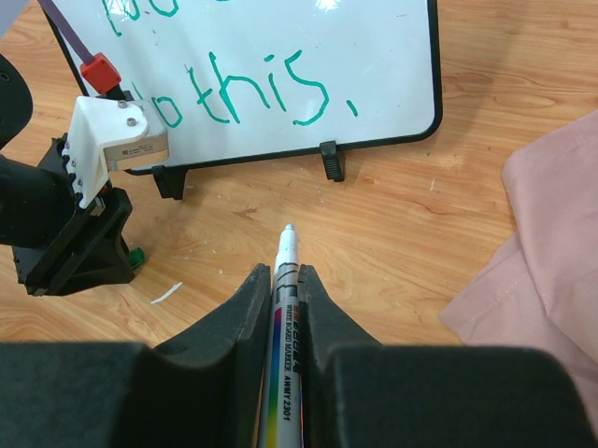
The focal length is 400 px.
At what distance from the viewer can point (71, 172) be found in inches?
10.70

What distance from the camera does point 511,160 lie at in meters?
0.29

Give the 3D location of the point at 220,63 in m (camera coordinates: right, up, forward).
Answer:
(-0.061, 0.124, 0.310)

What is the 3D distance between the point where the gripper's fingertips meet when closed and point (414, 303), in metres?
0.16

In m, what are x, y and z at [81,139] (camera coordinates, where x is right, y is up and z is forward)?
(-0.139, 0.054, 0.257)

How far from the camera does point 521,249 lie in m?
0.26

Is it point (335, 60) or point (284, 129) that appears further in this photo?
point (284, 129)

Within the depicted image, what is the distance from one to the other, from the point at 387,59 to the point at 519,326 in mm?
196

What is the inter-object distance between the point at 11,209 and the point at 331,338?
251mm

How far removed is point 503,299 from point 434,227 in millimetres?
72

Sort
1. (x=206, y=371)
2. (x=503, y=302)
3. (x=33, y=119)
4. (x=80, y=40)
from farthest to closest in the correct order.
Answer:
(x=33, y=119) > (x=80, y=40) > (x=503, y=302) > (x=206, y=371)

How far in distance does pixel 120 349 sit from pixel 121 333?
14.17 inches

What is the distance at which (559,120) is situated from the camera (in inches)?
11.81

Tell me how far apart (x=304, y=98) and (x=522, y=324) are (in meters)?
0.22

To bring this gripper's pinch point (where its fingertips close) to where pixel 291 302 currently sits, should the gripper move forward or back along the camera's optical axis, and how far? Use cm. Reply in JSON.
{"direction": "back", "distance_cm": 3.0}

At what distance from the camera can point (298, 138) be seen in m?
0.33

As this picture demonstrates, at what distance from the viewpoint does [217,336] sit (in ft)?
0.27

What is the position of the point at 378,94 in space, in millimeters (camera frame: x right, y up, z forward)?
(59, 96, 295)

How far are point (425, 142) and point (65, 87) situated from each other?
0.48 meters

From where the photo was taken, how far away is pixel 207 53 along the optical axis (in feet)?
1.01

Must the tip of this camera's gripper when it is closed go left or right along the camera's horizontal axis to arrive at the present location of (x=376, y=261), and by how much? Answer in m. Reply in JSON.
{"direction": "right", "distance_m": 0.063}

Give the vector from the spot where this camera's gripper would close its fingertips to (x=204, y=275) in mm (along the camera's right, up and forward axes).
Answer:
(-78, -26, 201)

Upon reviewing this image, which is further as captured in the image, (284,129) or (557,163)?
(284,129)

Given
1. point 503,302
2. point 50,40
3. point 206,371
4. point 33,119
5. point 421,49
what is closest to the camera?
point 206,371

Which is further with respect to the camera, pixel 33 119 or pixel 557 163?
pixel 33 119

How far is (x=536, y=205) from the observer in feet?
0.88

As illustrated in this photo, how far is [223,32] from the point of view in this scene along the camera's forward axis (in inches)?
11.67
